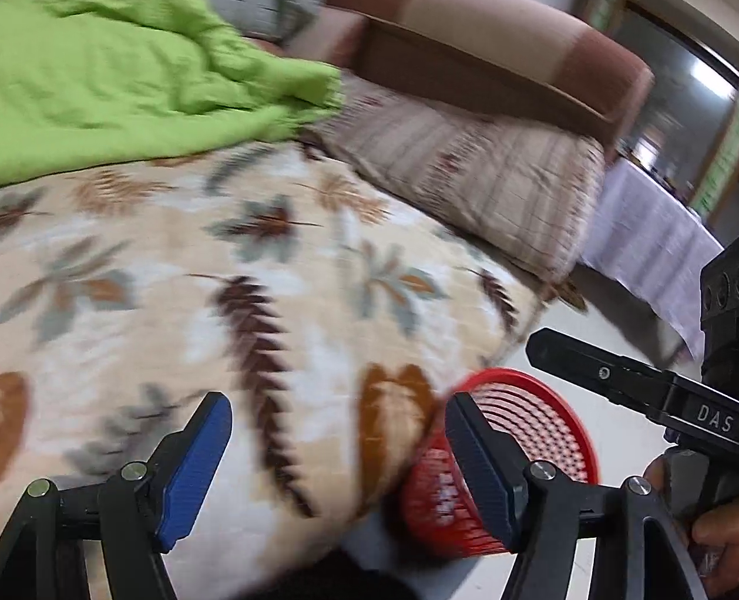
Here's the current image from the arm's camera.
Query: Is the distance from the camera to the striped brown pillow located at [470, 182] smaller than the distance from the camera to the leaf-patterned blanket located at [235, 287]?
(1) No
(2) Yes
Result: 1
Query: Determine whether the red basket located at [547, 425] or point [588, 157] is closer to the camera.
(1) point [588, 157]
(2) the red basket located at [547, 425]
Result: 2
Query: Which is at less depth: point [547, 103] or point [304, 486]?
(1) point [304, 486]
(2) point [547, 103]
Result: 1
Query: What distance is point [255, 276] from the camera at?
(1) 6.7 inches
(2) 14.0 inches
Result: 2
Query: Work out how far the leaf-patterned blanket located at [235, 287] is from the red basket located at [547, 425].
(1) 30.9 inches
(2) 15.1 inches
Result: 2
